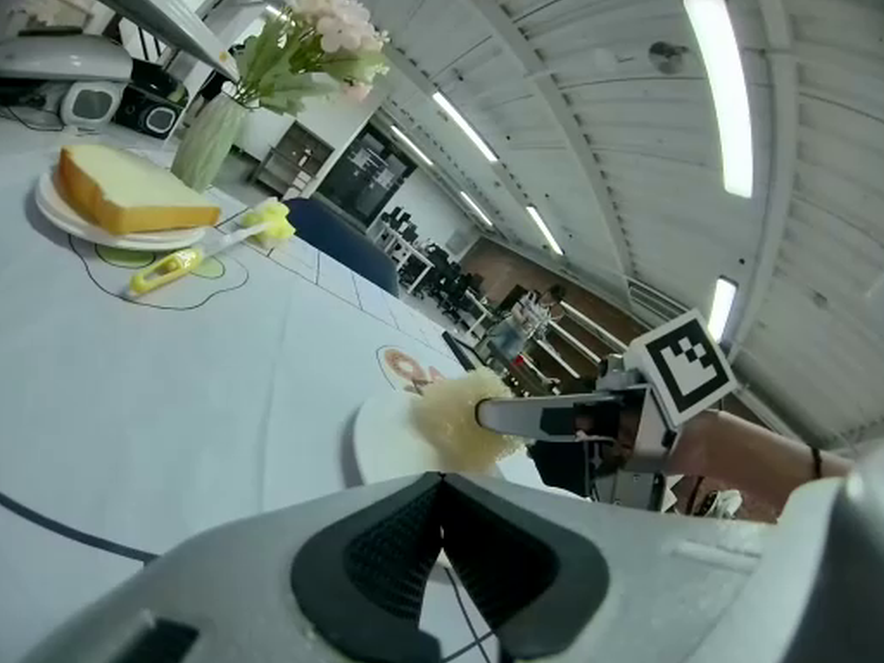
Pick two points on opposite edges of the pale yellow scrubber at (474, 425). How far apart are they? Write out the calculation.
Actual span: about 8.3 cm
Edges: (443, 380), (498, 460)
Apparent span = sqrt((498 - 443)^2 + (460 - 380)^2) = 97 px
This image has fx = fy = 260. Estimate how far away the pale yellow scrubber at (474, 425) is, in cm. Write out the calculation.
Depth = focal length * actual span / apparent span = 260 * 8.3 / 97 = 22.2 cm
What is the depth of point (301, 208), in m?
0.430
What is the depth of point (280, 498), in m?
0.097
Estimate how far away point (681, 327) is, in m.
0.146
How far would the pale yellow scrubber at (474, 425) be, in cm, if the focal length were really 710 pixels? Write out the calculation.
Depth = focal length * actual span / apparent span = 710 * 8.3 / 97 = 60.8 cm
